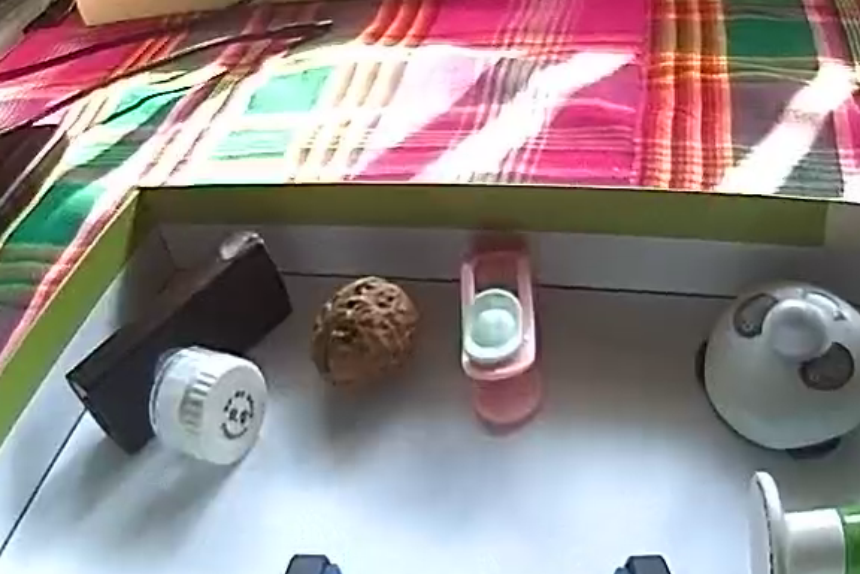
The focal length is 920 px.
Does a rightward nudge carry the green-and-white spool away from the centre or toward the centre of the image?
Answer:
Away from the centre
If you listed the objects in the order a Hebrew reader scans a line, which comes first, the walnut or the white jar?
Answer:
The walnut
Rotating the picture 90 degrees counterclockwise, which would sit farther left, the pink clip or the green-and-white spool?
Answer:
The pink clip
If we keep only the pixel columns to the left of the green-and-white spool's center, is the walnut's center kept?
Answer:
Yes
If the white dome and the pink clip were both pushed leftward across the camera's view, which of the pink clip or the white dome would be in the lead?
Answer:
The pink clip
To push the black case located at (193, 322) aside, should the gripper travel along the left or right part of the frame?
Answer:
Left
